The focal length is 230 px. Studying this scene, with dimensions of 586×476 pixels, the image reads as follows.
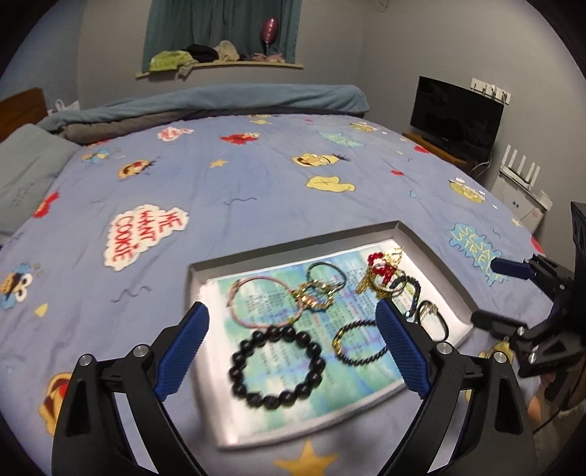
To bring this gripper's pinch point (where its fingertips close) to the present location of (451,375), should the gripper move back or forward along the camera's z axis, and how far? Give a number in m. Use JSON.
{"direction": "back", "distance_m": 0.080}

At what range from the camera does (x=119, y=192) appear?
0.39 m

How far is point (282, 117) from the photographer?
0.92 meters

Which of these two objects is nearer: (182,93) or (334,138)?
(334,138)

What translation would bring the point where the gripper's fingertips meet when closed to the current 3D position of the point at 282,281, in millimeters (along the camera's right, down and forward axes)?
(-12, 11, 129)

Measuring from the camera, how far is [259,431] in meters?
0.13

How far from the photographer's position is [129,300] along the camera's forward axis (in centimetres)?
21.5

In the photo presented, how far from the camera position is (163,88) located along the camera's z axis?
4.737ft

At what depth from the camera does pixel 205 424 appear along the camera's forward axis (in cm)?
11.3

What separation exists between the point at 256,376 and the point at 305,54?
2533mm

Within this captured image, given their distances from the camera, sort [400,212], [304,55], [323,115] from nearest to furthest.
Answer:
[400,212] < [323,115] < [304,55]

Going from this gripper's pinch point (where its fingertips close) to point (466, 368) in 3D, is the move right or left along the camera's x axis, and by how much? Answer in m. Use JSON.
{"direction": "right", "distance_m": 0.061}

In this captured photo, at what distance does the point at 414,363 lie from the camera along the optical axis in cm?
6.5

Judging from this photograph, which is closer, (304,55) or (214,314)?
(214,314)

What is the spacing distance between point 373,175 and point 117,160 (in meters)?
0.75

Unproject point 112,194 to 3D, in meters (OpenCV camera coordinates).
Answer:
(-0.405, -0.108, 0.380)

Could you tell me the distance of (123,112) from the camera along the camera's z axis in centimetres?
68.9

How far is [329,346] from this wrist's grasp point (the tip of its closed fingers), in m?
0.10

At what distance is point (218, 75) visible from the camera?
1.59 m

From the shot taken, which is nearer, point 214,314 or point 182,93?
point 214,314

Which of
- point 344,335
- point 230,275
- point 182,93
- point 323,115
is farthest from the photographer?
point 323,115

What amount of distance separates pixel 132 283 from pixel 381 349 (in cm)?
30.1

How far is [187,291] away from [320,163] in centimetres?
43.7

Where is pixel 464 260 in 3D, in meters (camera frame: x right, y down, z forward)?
(0.291, 0.032, 0.302)

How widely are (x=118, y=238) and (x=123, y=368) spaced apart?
0.33 metres

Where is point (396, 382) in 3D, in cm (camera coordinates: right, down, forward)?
(9.8, 13.3, 16.7)

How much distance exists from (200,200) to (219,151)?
261 millimetres
